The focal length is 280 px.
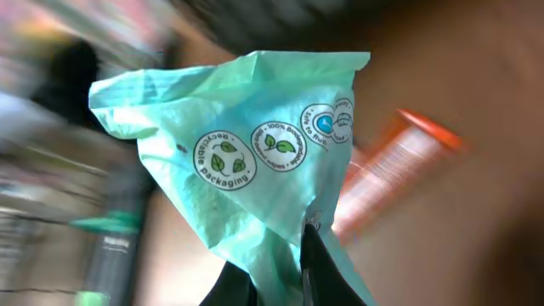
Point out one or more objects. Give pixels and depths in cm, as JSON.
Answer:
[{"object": "packet", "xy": [255, 153], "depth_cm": 8.7}]

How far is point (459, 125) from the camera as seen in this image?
226mm

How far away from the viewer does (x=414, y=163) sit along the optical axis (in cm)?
23.0

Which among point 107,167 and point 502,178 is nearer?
point 502,178

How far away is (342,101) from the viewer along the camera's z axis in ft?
0.31

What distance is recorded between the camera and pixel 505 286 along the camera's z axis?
173 millimetres

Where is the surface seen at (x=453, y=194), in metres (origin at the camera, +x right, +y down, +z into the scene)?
(0.140, 0.032, 0.208)

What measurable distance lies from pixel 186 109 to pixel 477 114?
0.24 m

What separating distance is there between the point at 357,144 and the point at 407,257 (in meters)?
0.10

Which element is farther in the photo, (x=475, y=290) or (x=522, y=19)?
(x=522, y=19)

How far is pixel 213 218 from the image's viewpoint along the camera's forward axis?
0.268ft

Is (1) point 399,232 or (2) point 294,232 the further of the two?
(1) point 399,232

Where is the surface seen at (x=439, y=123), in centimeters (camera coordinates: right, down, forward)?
(14.5, -2.4, 23.5)

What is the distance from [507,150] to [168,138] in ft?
0.78

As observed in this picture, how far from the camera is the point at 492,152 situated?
207 millimetres

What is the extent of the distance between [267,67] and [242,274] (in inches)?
2.58

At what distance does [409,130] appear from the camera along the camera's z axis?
24.4cm

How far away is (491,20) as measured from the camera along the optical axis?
25.2 centimetres
